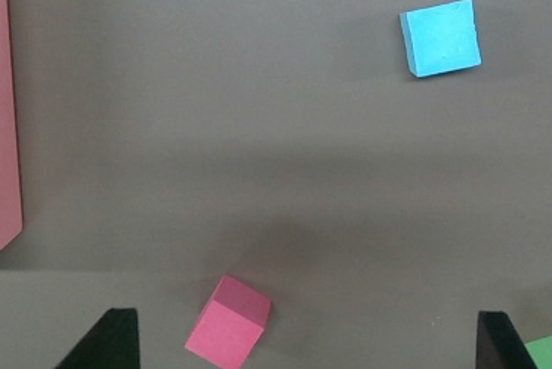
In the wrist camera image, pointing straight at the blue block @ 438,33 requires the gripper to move up.
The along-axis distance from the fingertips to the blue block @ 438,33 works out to 36 cm.
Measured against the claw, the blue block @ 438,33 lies right.
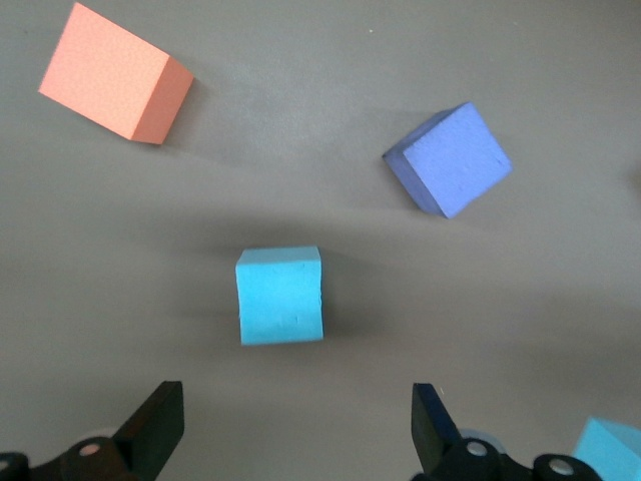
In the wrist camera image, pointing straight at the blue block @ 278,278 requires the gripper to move up.
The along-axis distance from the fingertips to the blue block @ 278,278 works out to 11 cm.
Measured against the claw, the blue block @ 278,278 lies left.
